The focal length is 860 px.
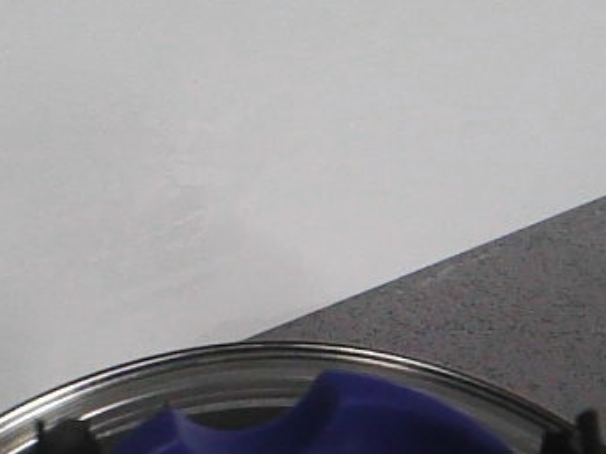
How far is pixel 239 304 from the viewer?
0.46 meters

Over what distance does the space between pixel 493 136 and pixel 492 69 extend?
4.3cm

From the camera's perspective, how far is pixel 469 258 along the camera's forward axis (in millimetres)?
532

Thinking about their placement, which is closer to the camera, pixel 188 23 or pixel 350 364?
pixel 350 364

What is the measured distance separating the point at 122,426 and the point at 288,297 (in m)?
0.32

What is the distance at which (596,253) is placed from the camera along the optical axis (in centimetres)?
53.4

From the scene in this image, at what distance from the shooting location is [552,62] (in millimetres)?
507

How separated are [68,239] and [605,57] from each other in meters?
0.34

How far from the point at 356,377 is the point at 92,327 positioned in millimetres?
331

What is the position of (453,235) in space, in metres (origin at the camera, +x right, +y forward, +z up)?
(0.092, 0.528, -0.005)

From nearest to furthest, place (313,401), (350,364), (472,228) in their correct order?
(313,401) → (350,364) → (472,228)

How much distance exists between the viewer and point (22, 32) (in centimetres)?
33.6

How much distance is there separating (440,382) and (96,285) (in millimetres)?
267

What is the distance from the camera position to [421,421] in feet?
0.32

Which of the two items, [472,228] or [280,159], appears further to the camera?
[472,228]

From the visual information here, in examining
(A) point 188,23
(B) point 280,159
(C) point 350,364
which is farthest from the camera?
(B) point 280,159

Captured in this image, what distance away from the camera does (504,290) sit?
19.82 inches

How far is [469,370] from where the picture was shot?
443 mm

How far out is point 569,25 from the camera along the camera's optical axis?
0.50m

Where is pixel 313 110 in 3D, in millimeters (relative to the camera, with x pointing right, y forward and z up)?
(5, 429, 58)

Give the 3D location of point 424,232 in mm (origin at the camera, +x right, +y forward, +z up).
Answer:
(72, 512, -3)

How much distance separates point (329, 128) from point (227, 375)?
28.5 centimetres

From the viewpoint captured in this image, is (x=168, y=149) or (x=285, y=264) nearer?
(x=168, y=149)
